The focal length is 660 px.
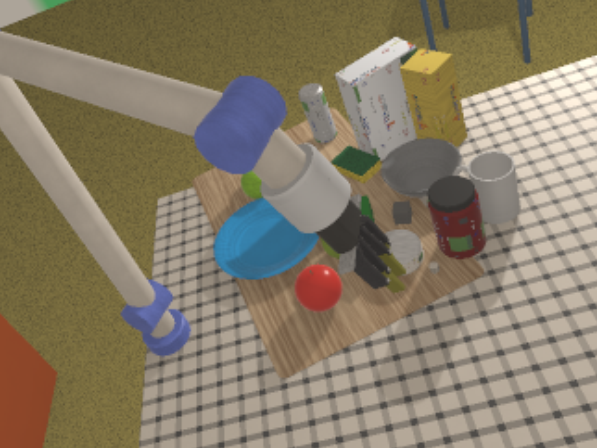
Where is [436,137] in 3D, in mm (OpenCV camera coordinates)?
(271, -171, 1316)

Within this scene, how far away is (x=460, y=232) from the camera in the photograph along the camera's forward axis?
1.094 meters

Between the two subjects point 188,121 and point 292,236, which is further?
point 292,236

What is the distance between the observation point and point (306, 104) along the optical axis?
1.409 metres

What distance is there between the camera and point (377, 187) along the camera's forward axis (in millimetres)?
1332

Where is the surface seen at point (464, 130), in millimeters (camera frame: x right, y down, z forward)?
(331, -189, 1341)

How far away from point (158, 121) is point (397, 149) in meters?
0.756

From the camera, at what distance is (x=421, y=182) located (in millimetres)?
1299

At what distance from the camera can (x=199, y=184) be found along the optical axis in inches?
60.01

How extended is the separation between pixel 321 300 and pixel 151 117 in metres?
0.551

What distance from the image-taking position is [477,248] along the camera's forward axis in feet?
3.708

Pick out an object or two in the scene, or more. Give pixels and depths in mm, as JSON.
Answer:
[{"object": "plate", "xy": [260, 243], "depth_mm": 1317}, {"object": "sponge", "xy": [356, 163], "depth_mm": 1360}, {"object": "box", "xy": [379, 99], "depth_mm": 1294}]

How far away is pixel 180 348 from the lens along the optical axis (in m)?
1.196

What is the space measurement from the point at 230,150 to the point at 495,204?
0.671 meters

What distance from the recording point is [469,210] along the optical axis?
106.8 centimetres

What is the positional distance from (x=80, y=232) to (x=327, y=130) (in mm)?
654

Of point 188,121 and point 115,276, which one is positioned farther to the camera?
point 115,276
